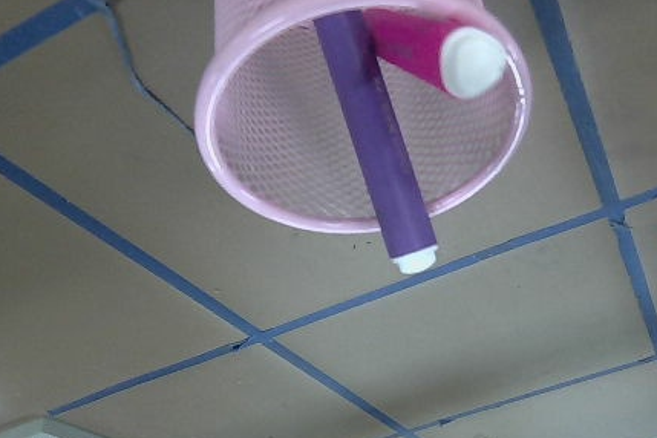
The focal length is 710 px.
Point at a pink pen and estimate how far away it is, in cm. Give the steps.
Location: (457, 57)
Opposite edges: (417, 75), (445, 21)
Size in the image = sqrt((445 - 417)**2 + (75 - 21)**2) = 61 px
True size ~ 1.4 cm
Distance = focal length * true size / size in the image = 710 * 1.4 / 61 = 16.3 cm
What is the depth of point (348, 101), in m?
0.194
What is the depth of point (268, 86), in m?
0.237
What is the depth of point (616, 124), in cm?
34.8
